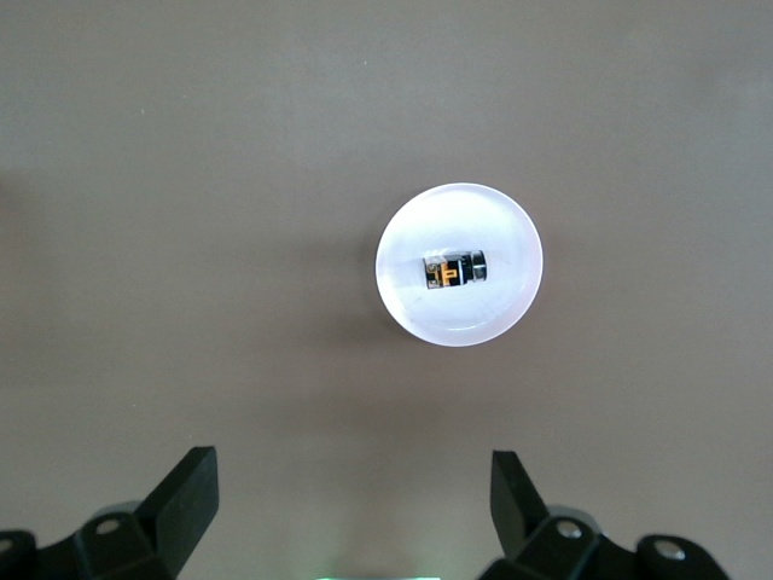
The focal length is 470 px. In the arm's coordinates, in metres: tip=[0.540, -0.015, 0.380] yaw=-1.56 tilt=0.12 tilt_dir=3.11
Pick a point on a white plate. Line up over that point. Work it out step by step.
White plate: at (452, 218)
Going straight down, the gripper lands at: (377, 268)
Gap right in the image ~ 0.083 m
Gap up in the image ~ 0.054 m
Image right, in the arm's axes = (cos(yaw), sin(yaw)) = (cos(-1.56), sin(-1.56)) = (0.011, -1.000)
Image up, in the arm's axes = (-sin(yaw), cos(yaw)) = (1.000, 0.011)
Move = gap right * image right + gap up * image up = 0.083 * (0.011, -1.000) + 0.054 * (1.000, 0.011) = (0.055, -0.082) m
Goal = tip + move = (0.540, -0.015) + (0.055, -0.082) = (0.595, -0.097) m
Length of the move = sqrt(0.055**2 + (-0.082)**2) = 0.099 m
Already lined up (within 0.02 m)? 0.099 >= 0.02, so no
